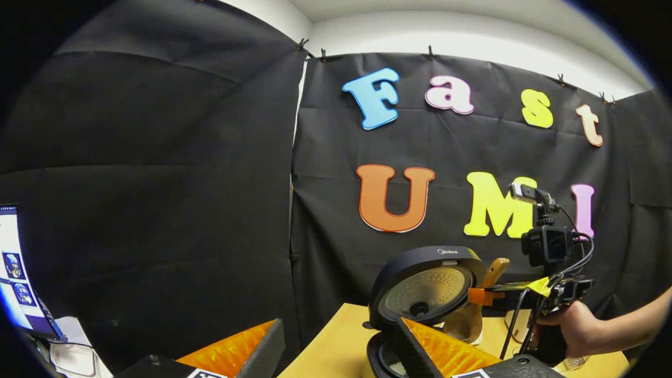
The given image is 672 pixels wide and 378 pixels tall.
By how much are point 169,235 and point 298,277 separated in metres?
0.60

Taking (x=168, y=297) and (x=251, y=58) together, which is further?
(x=251, y=58)

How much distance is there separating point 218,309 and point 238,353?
2.459 feet

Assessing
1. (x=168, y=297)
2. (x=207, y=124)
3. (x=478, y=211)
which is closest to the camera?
(x=168, y=297)

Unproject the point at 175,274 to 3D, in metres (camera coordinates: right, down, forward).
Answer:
(-0.475, 0.259, 0.531)

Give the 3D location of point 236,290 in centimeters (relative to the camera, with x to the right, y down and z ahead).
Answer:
(-36.1, 39.5, 71.2)

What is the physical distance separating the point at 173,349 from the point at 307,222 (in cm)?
78.1

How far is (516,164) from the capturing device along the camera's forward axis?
0.79 m

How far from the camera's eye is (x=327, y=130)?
1.02 meters

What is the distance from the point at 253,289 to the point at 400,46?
1441mm

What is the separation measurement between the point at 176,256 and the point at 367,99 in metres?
0.99

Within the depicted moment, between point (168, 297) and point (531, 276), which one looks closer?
point (168, 297)

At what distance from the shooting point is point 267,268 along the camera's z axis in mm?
848

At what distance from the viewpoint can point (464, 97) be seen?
0.87 metres

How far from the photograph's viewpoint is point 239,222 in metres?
0.76

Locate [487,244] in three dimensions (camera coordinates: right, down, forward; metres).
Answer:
(0.603, 0.230, 0.779)

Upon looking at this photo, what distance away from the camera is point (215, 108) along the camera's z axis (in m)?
0.66

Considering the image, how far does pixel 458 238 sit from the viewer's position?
32.36 inches

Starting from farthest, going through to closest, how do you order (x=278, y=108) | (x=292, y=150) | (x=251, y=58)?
1. (x=292, y=150)
2. (x=278, y=108)
3. (x=251, y=58)

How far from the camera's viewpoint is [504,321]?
565 mm

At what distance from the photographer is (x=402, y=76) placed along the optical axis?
952 millimetres

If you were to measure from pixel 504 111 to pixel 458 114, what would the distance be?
0.23m

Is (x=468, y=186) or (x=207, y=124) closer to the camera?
(x=207, y=124)
